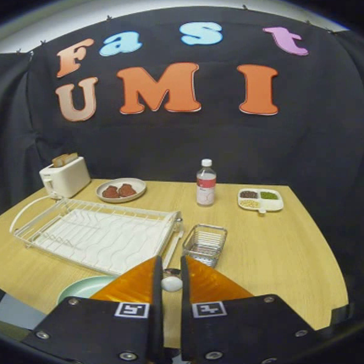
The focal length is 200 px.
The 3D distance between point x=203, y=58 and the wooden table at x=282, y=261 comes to 76.7 centimeters.
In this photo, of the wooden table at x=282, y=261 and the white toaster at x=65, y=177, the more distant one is the white toaster.
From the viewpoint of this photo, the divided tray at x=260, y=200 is 62.5 centimeters away.
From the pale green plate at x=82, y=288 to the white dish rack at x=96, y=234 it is 20.5 centimeters.
